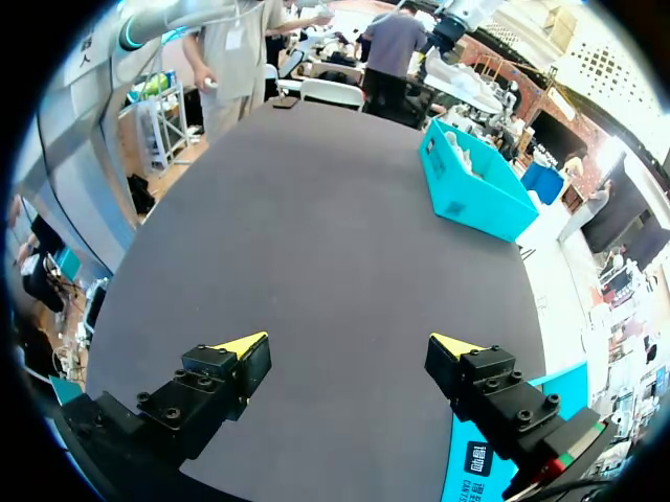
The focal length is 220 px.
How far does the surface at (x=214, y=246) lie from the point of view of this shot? 33.2 cm
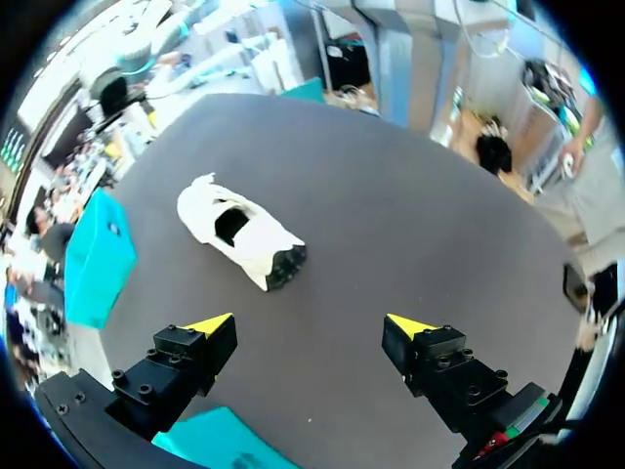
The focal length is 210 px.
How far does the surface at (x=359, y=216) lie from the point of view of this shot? 32.0 cm
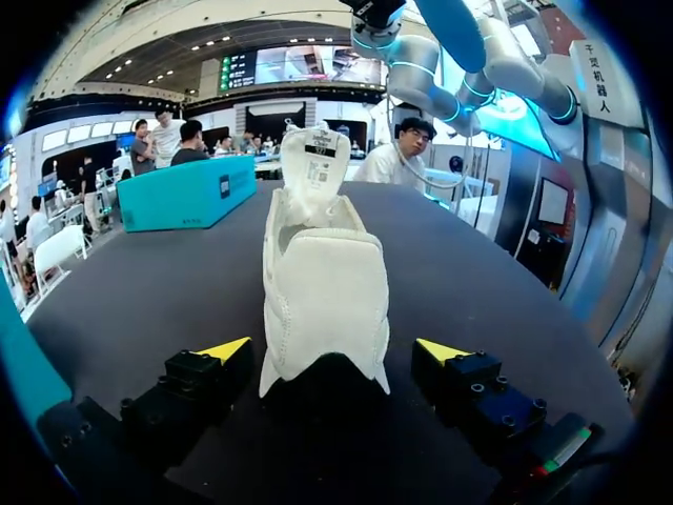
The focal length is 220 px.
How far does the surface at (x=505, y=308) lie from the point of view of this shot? 22.2 cm
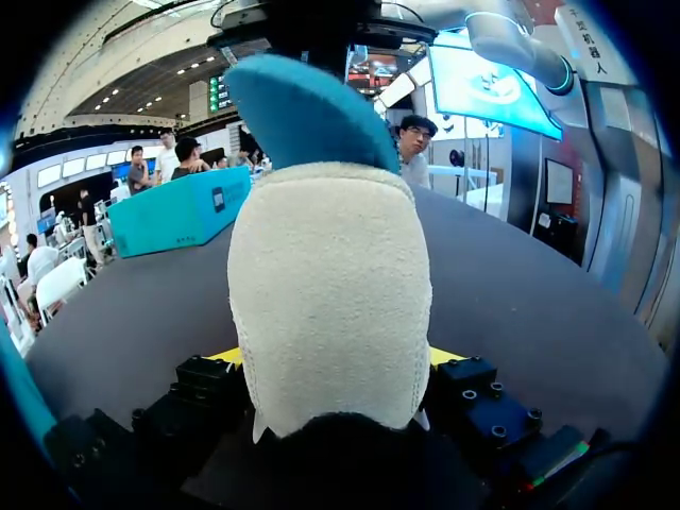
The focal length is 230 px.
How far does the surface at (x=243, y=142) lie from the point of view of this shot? 527.4 cm
